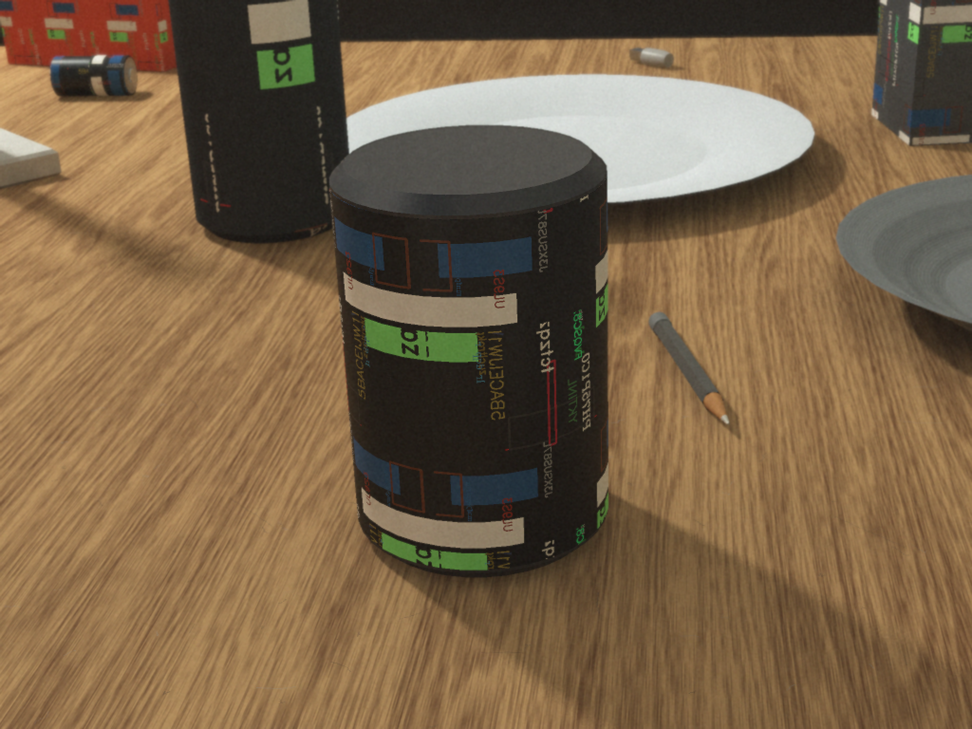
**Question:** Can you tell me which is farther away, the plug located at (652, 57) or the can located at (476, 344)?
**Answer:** the plug

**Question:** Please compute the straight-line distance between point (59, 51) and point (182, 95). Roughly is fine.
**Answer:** about 43 cm

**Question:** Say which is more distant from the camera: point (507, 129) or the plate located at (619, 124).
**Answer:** the plate located at (619, 124)

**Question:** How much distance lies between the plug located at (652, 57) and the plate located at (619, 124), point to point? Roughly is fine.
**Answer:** about 16 cm

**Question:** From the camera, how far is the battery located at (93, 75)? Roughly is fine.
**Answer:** about 92 cm

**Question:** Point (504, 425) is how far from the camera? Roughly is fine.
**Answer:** about 37 cm

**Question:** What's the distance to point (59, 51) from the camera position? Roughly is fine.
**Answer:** about 102 cm

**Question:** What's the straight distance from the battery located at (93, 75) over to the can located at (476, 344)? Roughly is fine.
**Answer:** about 64 cm

